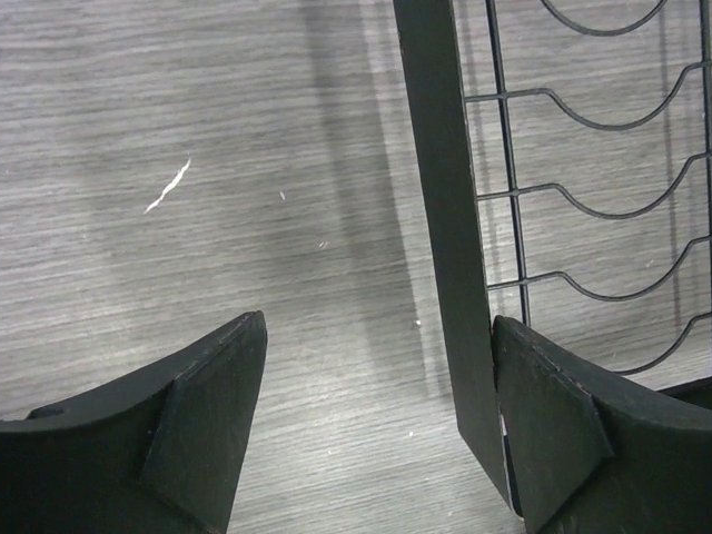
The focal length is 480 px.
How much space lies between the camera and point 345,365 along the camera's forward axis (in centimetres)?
20.8

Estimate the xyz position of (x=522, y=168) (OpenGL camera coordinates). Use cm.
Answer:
(7.2, 4.2, -20.2)

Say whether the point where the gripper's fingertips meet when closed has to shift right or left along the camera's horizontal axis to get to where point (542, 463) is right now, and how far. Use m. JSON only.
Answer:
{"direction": "right", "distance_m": 0.034}

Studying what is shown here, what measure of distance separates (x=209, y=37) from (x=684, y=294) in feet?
0.789

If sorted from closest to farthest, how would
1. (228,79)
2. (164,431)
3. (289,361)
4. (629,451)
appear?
(629,451) → (164,431) → (228,79) → (289,361)

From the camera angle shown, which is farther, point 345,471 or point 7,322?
point 345,471

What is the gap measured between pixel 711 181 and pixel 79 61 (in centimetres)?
27.0

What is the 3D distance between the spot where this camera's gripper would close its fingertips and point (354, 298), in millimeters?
54

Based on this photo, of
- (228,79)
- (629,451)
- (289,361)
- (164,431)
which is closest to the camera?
(629,451)

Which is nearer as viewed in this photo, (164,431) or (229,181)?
(164,431)

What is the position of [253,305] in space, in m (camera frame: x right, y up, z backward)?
(-0.041, -0.016, -0.197)

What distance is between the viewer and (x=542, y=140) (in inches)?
7.91

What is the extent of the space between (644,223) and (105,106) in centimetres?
23.0

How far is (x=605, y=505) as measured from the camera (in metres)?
0.072

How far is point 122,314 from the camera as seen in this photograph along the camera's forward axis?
19.1 centimetres

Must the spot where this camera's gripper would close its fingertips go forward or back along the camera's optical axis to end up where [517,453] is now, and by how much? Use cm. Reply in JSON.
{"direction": "back", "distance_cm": 3.0}

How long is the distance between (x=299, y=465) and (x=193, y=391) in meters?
0.133

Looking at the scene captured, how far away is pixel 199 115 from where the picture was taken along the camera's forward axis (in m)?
0.181

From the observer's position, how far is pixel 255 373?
0.467 feet

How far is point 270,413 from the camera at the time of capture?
20.7 centimetres

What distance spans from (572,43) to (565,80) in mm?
15

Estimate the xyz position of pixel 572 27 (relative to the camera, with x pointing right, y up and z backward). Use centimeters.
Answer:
(9.0, 10.0, -19.3)

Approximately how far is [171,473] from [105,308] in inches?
4.78

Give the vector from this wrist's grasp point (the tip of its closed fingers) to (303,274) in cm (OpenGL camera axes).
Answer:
(-2.7, 1.6, -4.8)

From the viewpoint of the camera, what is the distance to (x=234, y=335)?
4.91 inches

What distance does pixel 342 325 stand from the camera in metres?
0.204
